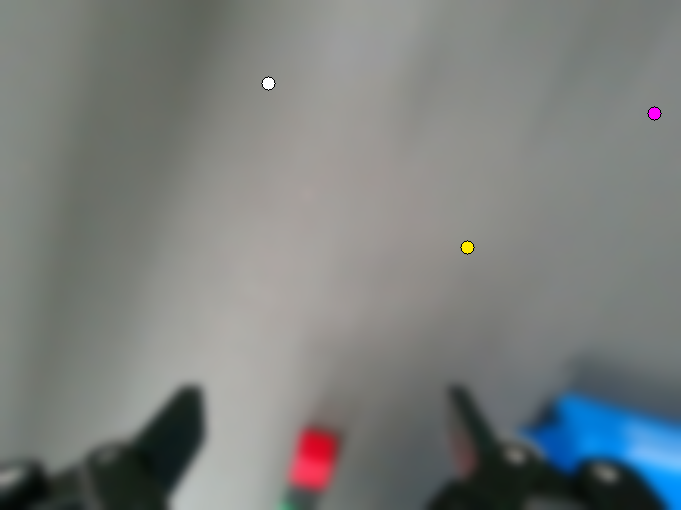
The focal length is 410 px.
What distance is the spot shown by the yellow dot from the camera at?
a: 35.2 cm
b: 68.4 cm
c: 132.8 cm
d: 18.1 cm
a
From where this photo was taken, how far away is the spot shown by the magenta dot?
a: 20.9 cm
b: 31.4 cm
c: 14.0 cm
b
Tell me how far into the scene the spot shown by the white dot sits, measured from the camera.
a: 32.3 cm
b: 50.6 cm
a
